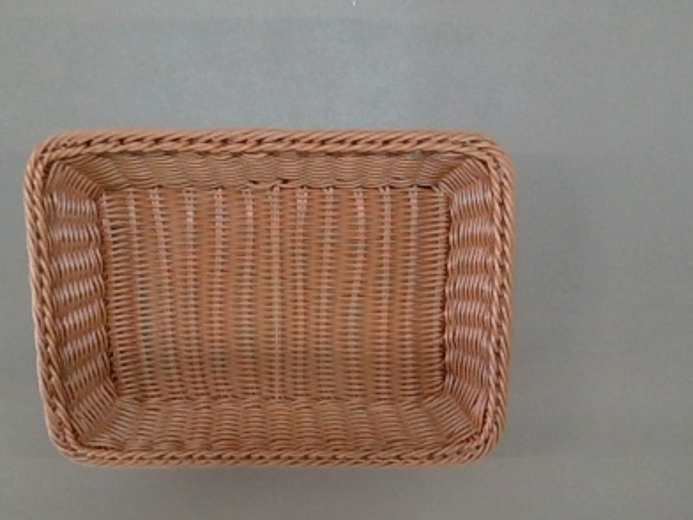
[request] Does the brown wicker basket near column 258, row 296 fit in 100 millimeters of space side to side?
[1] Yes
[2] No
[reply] [2] No
